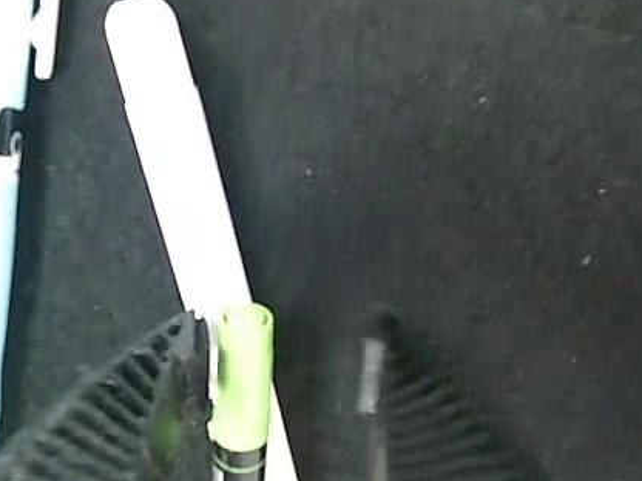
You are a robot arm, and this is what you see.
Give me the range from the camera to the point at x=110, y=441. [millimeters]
about 97 millimeters
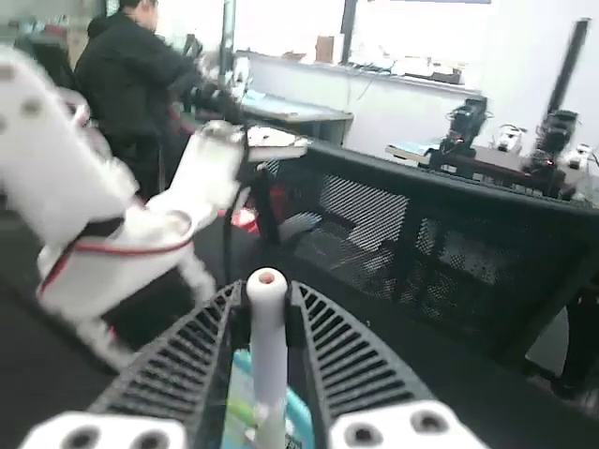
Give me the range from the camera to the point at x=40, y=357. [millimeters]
about 387 millimeters
